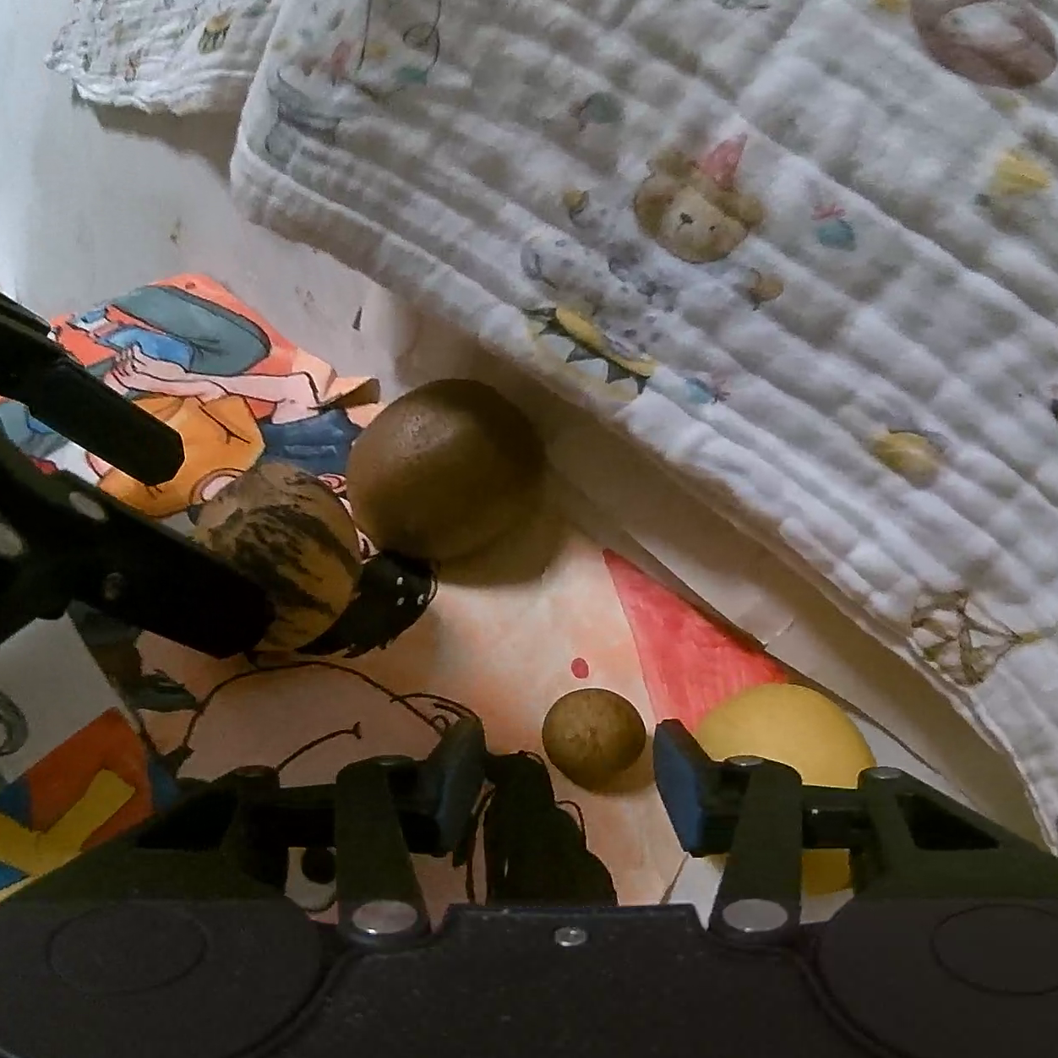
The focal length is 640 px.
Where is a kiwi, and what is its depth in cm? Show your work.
Position in the image: (594, 733)
Edges: (558, 699), (627, 768)
Apparent size = √((627 - 558)² + (768 - 699)²) = 98 px
Actual size ≈ 2.7 cm
Depth = focal length · actual size / apparent size = 640 · 2.7 / 98 = 17.6 cm
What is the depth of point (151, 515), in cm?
18.0
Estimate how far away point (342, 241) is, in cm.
14.4
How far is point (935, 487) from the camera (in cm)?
13.5
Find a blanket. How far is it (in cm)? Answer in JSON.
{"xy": [899, 272], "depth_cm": 11.8}
